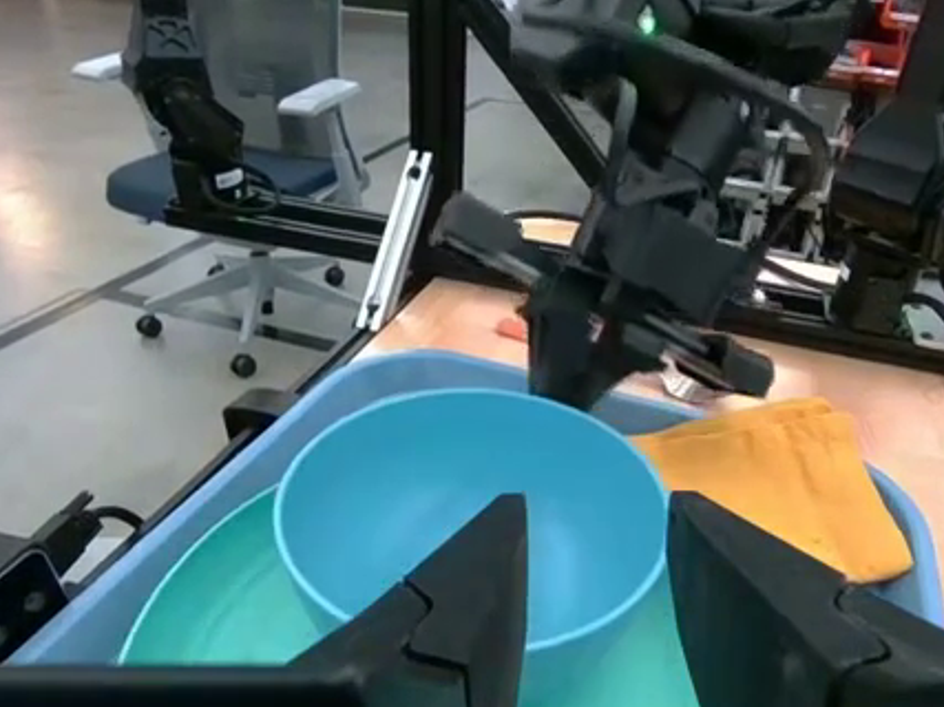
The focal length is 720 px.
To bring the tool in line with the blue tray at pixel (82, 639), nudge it left.
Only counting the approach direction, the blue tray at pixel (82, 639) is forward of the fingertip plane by 14.1 centimetres.
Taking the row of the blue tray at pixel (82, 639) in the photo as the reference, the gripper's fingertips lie above it.
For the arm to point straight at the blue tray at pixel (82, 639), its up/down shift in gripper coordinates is 13.9 centimetres down.
